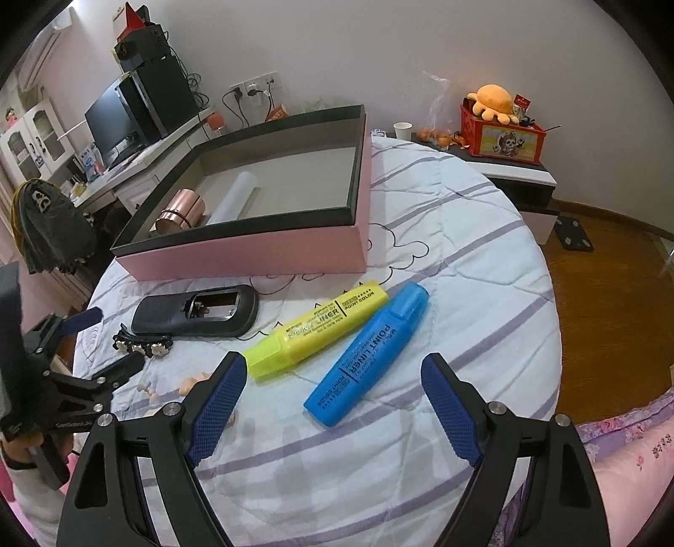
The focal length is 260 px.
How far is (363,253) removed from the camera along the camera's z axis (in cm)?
17.9

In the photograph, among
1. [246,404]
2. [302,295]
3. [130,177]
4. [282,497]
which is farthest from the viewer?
[130,177]

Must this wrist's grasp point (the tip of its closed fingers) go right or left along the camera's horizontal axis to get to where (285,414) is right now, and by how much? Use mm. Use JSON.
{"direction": "left", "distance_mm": 29}

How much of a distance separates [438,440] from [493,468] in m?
0.078

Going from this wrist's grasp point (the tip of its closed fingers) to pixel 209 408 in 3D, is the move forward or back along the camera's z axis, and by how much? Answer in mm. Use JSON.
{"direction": "back", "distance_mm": 53}

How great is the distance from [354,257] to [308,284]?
4.2 cm

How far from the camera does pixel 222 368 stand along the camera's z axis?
96 millimetres

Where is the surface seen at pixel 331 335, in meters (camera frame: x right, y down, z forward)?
(0.000, 0.029, 0.159)

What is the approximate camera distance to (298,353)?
155mm

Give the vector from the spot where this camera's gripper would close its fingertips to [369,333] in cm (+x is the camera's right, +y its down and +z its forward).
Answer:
(2.1, -1.0, 2.1)

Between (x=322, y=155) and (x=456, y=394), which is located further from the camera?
(x=322, y=155)

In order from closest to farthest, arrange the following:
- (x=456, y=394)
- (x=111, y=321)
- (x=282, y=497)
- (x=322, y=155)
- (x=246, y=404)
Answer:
1. (x=456, y=394)
2. (x=282, y=497)
3. (x=246, y=404)
4. (x=111, y=321)
5. (x=322, y=155)

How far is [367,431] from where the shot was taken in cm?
12.7

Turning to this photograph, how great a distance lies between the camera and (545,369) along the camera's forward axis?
0.390 ft

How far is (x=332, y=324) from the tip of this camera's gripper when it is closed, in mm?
34

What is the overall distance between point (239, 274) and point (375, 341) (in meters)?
0.134

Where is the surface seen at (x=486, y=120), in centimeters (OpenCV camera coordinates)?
(55.4, -60.5, 66.4)

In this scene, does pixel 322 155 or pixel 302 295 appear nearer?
pixel 302 295

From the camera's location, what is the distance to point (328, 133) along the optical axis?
0.309 m

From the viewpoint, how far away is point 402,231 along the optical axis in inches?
8.20

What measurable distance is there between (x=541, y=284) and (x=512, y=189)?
2.848ft

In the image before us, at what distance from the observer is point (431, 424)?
12.1 cm

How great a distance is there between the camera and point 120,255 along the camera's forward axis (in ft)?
0.728

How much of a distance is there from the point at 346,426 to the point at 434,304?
9.6cm

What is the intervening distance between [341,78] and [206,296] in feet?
3.537

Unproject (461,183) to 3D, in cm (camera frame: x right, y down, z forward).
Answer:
(13.4, -10.9, 23.0)
